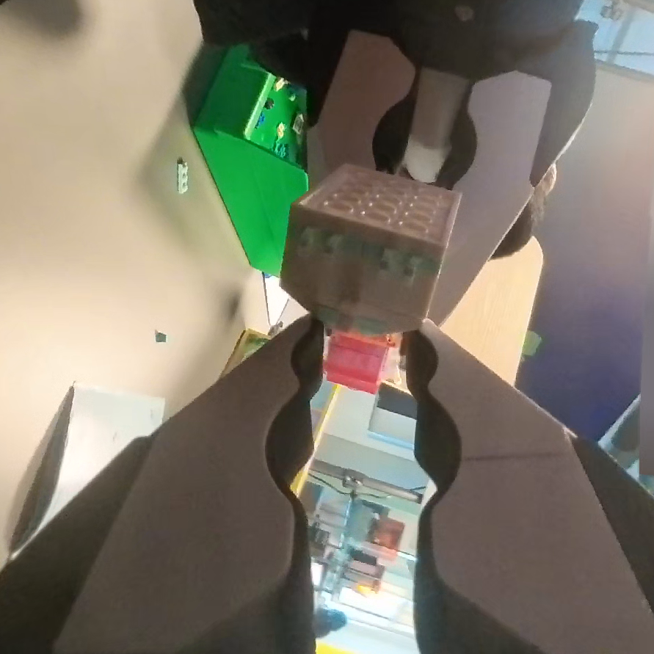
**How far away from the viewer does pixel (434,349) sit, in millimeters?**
Its depth is about 117 millimeters.

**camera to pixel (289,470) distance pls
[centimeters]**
Depth: 10.6 centimeters.

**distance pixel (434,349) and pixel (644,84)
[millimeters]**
About 1646 millimeters apart.

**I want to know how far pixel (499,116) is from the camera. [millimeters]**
The depth is 182 millimeters.

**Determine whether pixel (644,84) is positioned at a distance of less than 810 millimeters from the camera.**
Nope

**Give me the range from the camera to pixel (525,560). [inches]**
About 2.8 inches from the camera.

